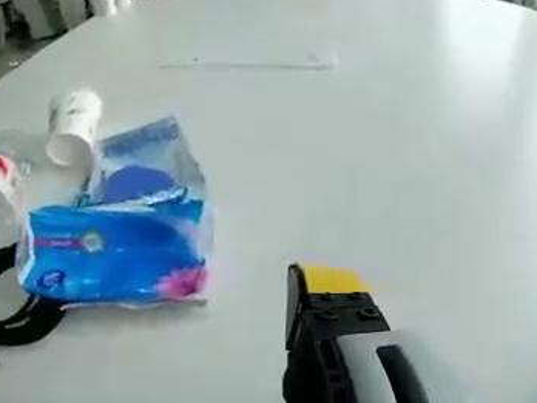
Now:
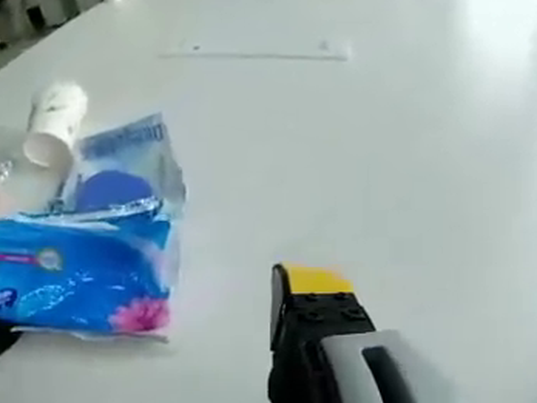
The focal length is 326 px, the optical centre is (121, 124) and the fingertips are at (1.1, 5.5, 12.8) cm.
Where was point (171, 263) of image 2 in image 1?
[206, 236]
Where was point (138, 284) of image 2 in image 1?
[176, 258]
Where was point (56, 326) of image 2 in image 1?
[104, 300]
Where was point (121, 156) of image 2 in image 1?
[138, 154]
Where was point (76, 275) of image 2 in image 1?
[118, 254]
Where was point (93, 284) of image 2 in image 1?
[135, 261]
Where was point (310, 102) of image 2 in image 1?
[305, 106]
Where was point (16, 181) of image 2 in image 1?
[37, 179]
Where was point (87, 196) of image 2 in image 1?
[113, 189]
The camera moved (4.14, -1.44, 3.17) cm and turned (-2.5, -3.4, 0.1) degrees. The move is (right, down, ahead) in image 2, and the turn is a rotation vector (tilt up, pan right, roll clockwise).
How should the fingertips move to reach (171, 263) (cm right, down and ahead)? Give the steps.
Same point in image 1: (206, 236)
Lens distortion: noticeable, but triangulation still works here
Corrected for the turn = (206, 236) rotated by (2.5, 3.4, -0.1) degrees = (226, 222)
Shift in x = 226 - 171 = 55 px
Pixels from centre = 226 - 121 = 105 px
Depth = (focal length * move right - pixels from centre * move ahead) / shift = (326 * 4.14 - 105 * 3.17) / 55 = (1349.64 - 332.85) / 55 = 1016.79 / 55 = 18.5 cm
Right of the camera ~ 3.0 cm
Down from the camera ~ 8.5 cm
From the fingertips = (right, down, depth) - fingertips = (3.0, 8.5, 18.5) - (1.1, 5.5, 12.8) = (1.9, 3.0, 5.7) cm
Is that point where the fingertips would close? no
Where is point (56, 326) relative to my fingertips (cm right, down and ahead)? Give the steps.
Same point in image 1: (104, 300)
Lens distortion: too large to triangulate
Depth by eye ~ 16.8 cm
Right of the camera ~ -4.0 cm
Down from the camera ~ 12.3 cm
From the fingertips = (right, down, depth) - fingertips = (-4.0, 12.3, 16.8) - (1.1, 5.5, 12.8) = (-5.1, 6.8, 4.0) cm
Is that point where the fingertips would close? no
